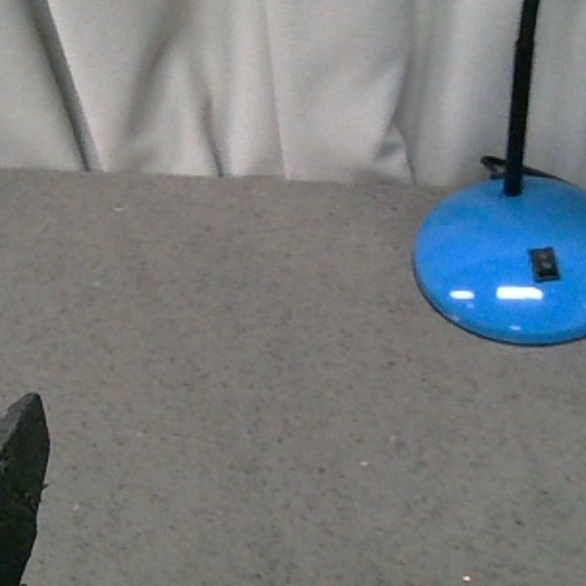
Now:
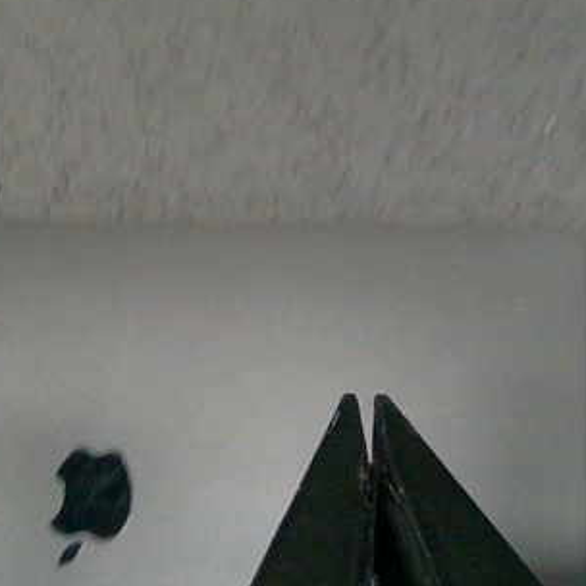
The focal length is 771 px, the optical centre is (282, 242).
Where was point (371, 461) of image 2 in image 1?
on the gripper
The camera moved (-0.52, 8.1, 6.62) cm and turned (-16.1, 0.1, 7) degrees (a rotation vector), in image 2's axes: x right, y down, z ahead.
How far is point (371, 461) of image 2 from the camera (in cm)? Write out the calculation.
Match in image 1: it moves with the camera, so can't triangulate
Depth ≈ 8.6 cm
